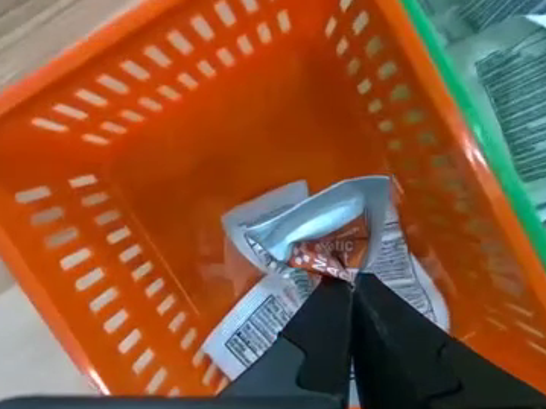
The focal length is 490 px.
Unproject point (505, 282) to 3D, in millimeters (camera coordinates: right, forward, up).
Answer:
(66, 133, -22)

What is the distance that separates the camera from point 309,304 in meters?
0.09

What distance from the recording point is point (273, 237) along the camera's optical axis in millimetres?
109

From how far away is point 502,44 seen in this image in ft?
0.45

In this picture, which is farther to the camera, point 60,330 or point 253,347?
point 253,347

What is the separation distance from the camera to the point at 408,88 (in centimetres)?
12.3

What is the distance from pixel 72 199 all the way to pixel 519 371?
0.487ft

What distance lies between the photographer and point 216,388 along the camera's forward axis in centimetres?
16.5

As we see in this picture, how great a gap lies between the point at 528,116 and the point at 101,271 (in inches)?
5.27

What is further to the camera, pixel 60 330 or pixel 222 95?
pixel 222 95

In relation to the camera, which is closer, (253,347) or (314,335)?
(314,335)

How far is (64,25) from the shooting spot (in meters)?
0.17

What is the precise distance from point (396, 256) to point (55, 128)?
110mm

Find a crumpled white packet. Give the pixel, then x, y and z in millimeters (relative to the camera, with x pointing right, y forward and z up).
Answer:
[330, 231], at (13, 106, -6)

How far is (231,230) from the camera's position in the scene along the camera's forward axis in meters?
0.17

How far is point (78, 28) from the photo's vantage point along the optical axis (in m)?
0.17

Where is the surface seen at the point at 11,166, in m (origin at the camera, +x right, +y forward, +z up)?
(-0.068, 0.135, 0.010)

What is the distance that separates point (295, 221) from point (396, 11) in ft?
0.17
